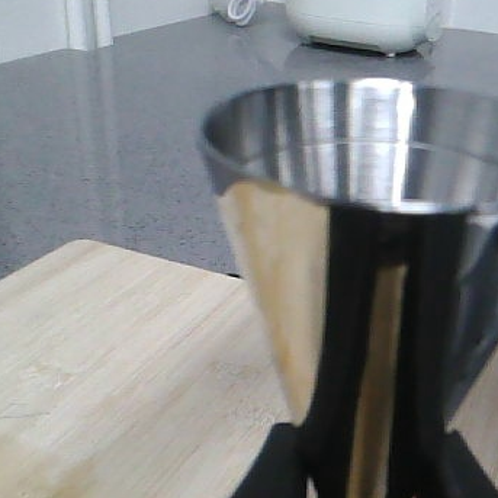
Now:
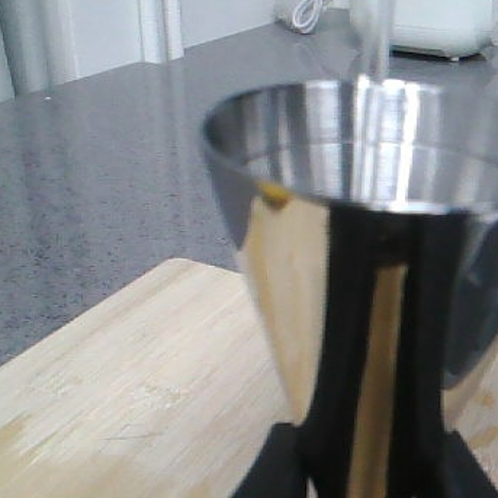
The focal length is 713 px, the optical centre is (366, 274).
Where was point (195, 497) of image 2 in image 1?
[78, 475]
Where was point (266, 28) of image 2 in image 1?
[201, 19]
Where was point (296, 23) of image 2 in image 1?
[232, 15]
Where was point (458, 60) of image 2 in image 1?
[393, 56]
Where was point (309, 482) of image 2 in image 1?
on the gripper
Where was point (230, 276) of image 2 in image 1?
[138, 258]
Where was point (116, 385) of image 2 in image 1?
[4, 365]
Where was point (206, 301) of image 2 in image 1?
[110, 282]
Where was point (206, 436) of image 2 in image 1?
[96, 414]
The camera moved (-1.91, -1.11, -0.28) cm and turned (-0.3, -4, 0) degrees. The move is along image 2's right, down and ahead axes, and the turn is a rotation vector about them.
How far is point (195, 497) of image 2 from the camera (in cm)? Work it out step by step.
Match in image 1: (78, 475)
Lens distortion: small
With the camera's turn undone = (78, 475) rotated by (0.3, 4, 0) degrees = (135, 466)
Disparity in x = 135 - 195 = -60 px
Pixels from centre = 135 - 366 = -231 px
Depth = (focal length * move right - pixels from centre * move ahead) / disparity = (713 * (-1.91) - (-231) * (-0.28)) / (-60) = (-1361.83 - 64.68) / (-60) = -1426.51 / (-60) = 23.8 cm
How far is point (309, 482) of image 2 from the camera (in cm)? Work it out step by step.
Match in image 1: it moves with the camera, so can't triangulate
Depth by eye ≈ 9.6 cm
